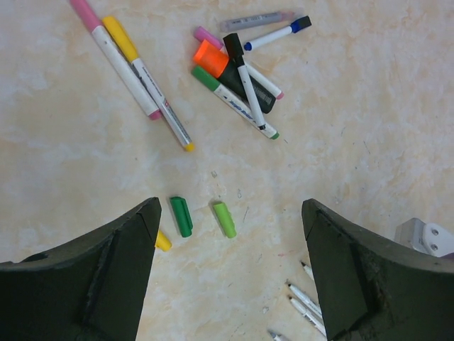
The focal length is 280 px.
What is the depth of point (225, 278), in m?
0.310
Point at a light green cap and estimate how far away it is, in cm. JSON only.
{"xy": [224, 217], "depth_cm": 29.8}
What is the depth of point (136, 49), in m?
0.265
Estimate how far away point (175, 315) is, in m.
0.284
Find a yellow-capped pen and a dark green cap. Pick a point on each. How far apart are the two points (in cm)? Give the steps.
Yellow-capped pen: at (114, 28), depth ≈ 24.7 cm
Dark green cap: at (179, 204), depth ≈ 27.4 cm
Difference across the image ≈ 17.0 cm
Depth difference = 27.4 − 24.7 = 2.7 cm
Distance = √(difference across the image² + depth difference²) = √(17.0² + 2.7²) = 17.2 cm
